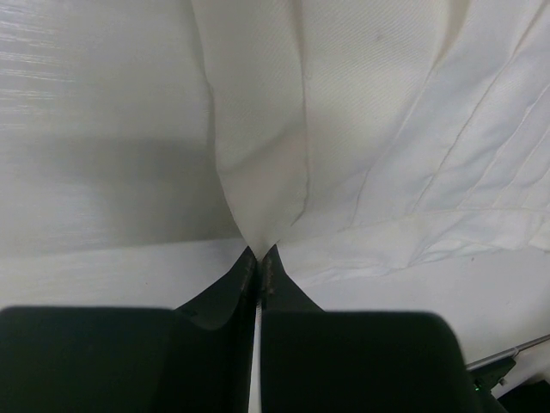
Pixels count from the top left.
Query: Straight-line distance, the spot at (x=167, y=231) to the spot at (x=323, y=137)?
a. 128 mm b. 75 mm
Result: b
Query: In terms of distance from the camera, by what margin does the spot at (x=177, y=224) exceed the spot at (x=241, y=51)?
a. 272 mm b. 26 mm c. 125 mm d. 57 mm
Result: b
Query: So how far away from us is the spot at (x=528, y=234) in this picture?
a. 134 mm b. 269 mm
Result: b
